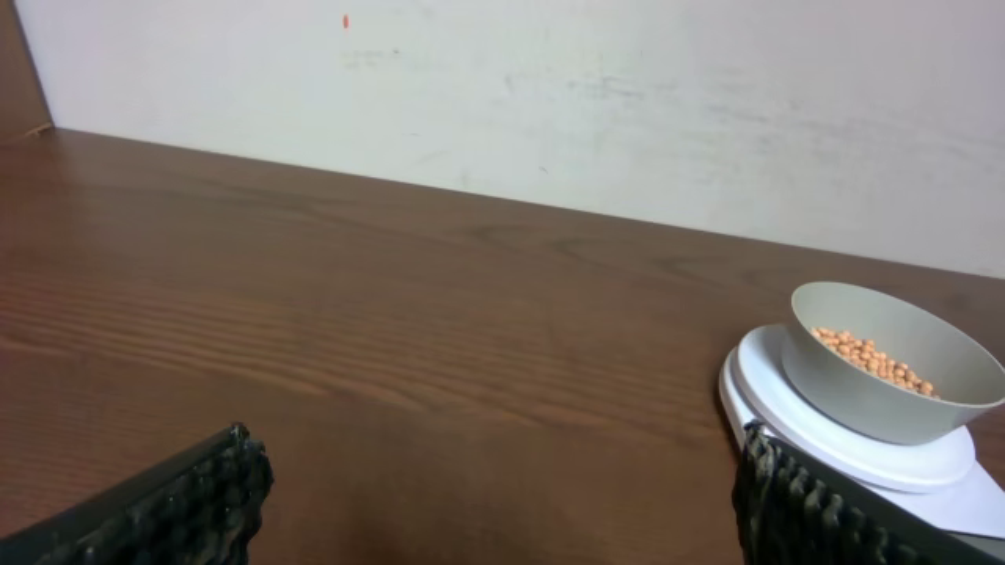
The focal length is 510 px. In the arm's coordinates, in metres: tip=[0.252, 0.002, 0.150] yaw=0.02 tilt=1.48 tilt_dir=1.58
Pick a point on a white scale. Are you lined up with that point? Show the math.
White scale: pixel (930, 477)
Where the gripper would land if it went straight down: below the image
Gap right in the image ~ 0.260 m
Gap up in the image ~ 0.124 m
Image right, in the arm's axes = (cos(yaw), sin(yaw)) = (cos(0.02), sin(0.02)) = (1.000, 0.020)
Image up, in the arm's axes = (-sin(yaw), cos(yaw)) = (-0.020, 1.000)
Move = gap right * image right + gap up * image up = 0.260 * (1.000, 0.020) + 0.124 * (-0.020, 1.000) = (0.258, 0.129) m
Goal = tip + move = (0.252, 0.002) + (0.258, 0.129) = (0.510, 0.131) m
Length of the move = sqrt(0.258**2 + 0.129**2) = 0.288 m
Lined up (within 0.02 m)? 0.288 >= 0.02, so no
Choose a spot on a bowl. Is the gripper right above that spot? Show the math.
Bowl: pixel (888, 413)
Where the gripper would land if it went straight down: below the image
Gap right in the image ~ 0.223 m
Gap up in the image ~ 0.135 m
Image right, in the arm's axes = (cos(yaw), sin(yaw)) = (cos(0.02), sin(0.02)) = (1.000, 0.020)
Image up, in the arm's axes = (-sin(yaw), cos(yaw)) = (-0.020, 1.000)
Move = gap right * image right + gap up * image up = 0.223 * (1.000, 0.020) + 0.135 * (-0.020, 1.000) = (0.220, 0.139) m
Goal = tip + move = (0.252, 0.002) + (0.220, 0.139) = (0.472, 0.141) m
Length of the move = sqrt(0.220**2 + 0.139**2) = 0.260 m
Lined up (within 0.02 m)? 0.260 >= 0.02, so no
